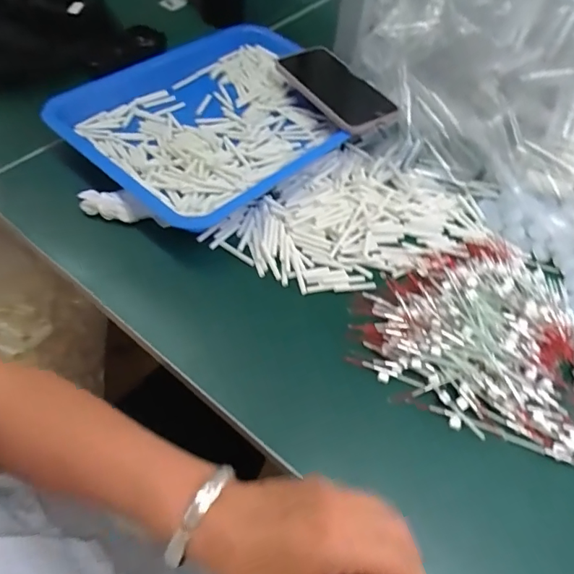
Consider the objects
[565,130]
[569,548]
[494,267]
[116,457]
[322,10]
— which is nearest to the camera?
[116,457]

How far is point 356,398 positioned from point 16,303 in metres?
0.57

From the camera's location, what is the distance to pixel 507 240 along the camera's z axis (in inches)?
19.42

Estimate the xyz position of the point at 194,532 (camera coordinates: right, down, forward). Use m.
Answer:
(-0.052, 0.139, 0.271)

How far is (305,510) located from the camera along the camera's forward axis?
26.9cm

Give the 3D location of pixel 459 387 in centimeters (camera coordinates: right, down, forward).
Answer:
(14.1, 8.3, 39.1)

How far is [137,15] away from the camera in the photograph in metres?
0.69

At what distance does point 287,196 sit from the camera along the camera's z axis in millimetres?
499

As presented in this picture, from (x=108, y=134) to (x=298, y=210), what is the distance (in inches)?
9.04

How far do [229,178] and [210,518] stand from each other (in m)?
0.33

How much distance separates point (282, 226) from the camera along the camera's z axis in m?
0.47

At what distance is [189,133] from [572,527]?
50.8cm

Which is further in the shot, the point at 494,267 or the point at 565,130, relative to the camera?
the point at 565,130

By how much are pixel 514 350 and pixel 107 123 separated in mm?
475

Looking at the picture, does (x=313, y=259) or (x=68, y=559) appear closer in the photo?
(x=68, y=559)

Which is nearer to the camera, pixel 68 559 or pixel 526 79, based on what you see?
pixel 68 559

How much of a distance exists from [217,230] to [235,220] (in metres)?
0.02

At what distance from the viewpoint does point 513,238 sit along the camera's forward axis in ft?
1.62

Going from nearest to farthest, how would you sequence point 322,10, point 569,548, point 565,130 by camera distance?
point 569,548
point 565,130
point 322,10

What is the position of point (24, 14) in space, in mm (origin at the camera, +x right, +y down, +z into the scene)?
(-315, -326, 572)

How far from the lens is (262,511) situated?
0.897ft

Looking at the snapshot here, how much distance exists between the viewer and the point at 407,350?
400 millimetres

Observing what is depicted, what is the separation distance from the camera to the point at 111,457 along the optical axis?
29.7 centimetres
